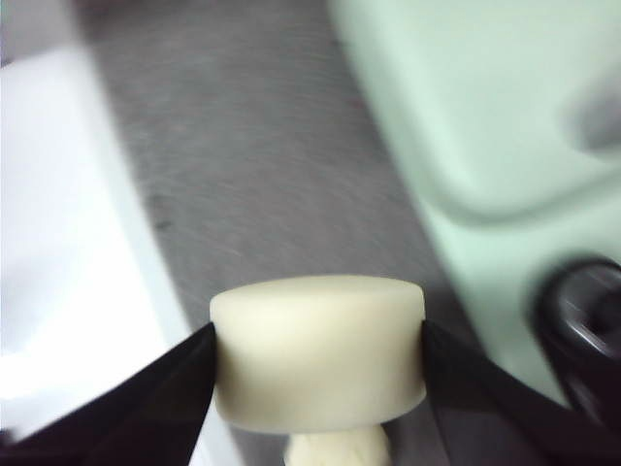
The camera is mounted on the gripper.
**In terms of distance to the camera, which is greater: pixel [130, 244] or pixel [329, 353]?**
pixel [130, 244]

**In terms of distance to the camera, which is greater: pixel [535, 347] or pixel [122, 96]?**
pixel [122, 96]

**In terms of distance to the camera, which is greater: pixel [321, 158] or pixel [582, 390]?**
pixel [321, 158]

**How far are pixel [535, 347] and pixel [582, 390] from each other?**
roughly 2.5 centimetres

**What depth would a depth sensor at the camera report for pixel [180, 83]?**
roughly 28.4 centimetres

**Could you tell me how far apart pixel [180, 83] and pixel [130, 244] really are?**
roughly 10.8 centimetres

